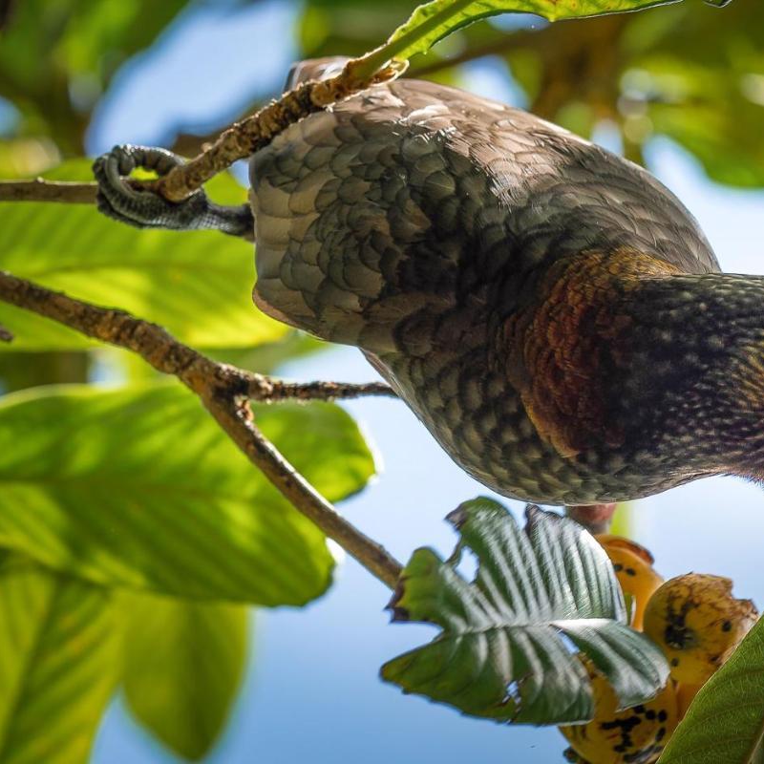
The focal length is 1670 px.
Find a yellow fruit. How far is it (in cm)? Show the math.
Pixel: (623, 728)
Endpoints: (566, 741), (675, 714)
Size in the image = sqrt((675 - 566)^2 + (741 - 714)^2) = 112 px
Actual size ≈ 4.0 cm
Distance = focal length * actual size / size in the image = 1670 * 4.0 / 112 = 59.6 cm
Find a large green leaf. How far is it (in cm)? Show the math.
Pixel: (520, 621)
Endpoints: (400, 587), (667, 665)
Size in the image = sqrt((667 - 400)^2 + (665 - 587)^2) = 278 px
Actual size ≈ 8.5 cm
Distance = focal length * actual size / size in the image = 1670 * 8.5 / 278 = 51.1 cm
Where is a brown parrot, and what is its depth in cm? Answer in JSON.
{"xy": [561, 310], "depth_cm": 64.4}
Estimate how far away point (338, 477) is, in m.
0.76
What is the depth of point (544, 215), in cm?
67.5
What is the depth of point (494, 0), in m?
0.58
